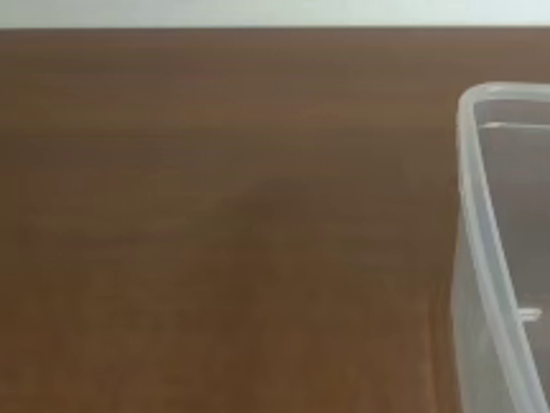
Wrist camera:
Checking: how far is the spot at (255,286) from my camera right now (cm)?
38.2cm

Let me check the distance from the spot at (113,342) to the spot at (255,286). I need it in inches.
2.8in

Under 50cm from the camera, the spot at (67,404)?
yes

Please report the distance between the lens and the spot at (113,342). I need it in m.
0.348m

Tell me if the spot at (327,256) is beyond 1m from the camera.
no

